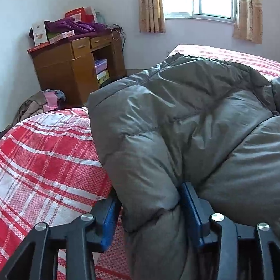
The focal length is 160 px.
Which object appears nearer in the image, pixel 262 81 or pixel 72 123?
pixel 262 81

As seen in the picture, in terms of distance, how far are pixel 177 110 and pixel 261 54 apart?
221.5cm

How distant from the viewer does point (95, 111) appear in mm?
126

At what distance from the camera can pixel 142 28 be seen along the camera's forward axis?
1.626 metres

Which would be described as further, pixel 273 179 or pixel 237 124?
pixel 237 124

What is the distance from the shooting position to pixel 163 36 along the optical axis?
1.700m

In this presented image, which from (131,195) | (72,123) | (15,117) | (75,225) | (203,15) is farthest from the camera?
(203,15)

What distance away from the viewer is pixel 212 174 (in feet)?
0.361

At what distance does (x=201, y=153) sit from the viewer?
11.5cm

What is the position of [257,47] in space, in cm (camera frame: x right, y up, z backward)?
(142.2, 117.0, -138.6)

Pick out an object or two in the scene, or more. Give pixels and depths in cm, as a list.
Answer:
- bed (26, 163): 21.4 cm
- grey puffer jacket (202, 126): 12.5 cm
- wooden desk (76, 68): 127.0 cm

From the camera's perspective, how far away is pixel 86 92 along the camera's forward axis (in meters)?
1.489

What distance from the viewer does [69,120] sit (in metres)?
0.283

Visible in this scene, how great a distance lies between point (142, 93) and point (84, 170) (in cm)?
11.5

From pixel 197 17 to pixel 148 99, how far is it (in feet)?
6.806

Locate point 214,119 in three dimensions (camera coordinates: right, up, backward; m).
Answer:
(0.062, 0.017, -0.126)

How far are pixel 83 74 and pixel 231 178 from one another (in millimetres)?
1559

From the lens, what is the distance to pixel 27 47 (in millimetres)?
1130
